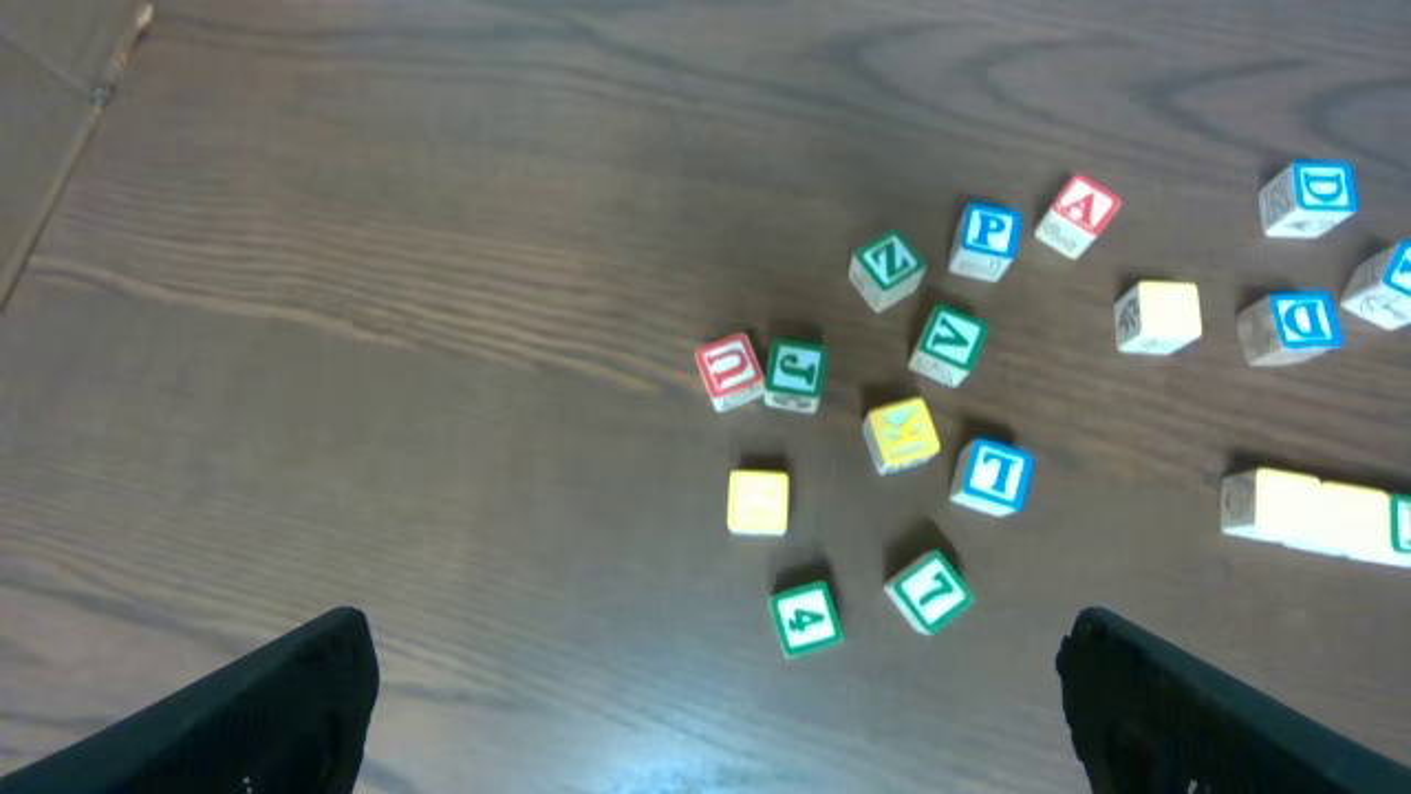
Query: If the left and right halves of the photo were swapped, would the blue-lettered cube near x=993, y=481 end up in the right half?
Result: No
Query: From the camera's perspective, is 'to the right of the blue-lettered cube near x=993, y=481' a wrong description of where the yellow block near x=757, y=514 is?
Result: Yes
